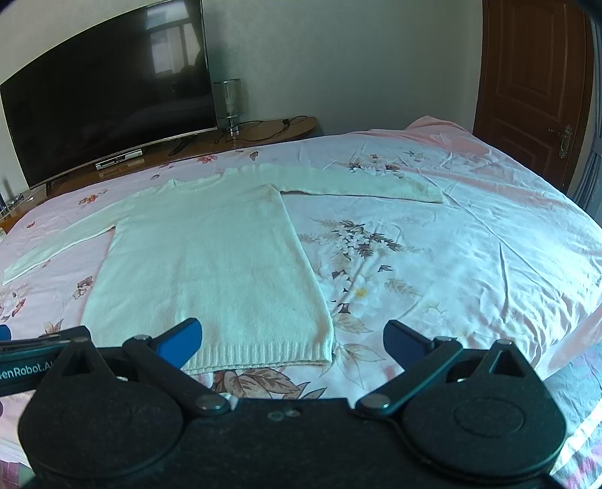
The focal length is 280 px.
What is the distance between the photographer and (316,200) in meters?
0.571

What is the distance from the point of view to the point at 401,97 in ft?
4.789

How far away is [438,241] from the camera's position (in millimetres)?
448

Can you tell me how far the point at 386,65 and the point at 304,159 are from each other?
1.159 m

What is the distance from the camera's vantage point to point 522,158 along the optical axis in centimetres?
118.5

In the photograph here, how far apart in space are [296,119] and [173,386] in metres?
1.540

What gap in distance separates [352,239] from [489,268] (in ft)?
0.808

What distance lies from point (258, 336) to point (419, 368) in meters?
0.272

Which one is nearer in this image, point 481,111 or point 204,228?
point 204,228

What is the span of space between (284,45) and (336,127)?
0.580 metres

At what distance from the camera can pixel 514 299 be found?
1.073 feet

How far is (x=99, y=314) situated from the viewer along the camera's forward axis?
349 millimetres

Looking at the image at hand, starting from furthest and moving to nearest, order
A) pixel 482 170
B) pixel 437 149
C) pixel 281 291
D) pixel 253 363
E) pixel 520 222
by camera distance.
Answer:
pixel 437 149 → pixel 482 170 → pixel 520 222 → pixel 281 291 → pixel 253 363

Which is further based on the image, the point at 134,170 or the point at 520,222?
the point at 134,170

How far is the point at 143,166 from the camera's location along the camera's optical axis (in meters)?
1.122

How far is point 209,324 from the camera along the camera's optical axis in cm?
33.6

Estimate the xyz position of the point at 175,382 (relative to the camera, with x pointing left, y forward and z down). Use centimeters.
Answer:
(3.1, 6.3, 3.3)

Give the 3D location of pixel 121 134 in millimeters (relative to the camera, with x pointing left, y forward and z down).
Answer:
(836, 1079, -590)

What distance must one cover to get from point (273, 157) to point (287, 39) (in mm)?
956

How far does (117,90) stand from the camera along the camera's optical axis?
0.939 m

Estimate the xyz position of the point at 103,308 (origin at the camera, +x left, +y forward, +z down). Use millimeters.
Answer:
(296, 359, 82)

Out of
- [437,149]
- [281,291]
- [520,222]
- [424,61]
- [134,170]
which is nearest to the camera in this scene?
[281,291]

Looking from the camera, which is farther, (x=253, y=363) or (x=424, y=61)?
(x=424, y=61)
